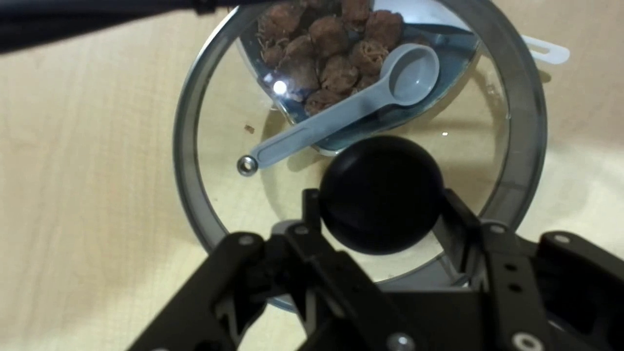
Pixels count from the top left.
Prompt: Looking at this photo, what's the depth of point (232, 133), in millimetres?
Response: 295

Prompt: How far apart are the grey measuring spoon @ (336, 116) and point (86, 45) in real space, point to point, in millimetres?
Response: 190

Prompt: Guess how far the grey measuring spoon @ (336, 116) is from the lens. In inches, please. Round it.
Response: 10

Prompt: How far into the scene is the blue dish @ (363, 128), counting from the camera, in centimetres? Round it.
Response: 28

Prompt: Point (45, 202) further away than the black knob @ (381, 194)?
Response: Yes

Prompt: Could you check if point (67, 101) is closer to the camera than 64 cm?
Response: Yes

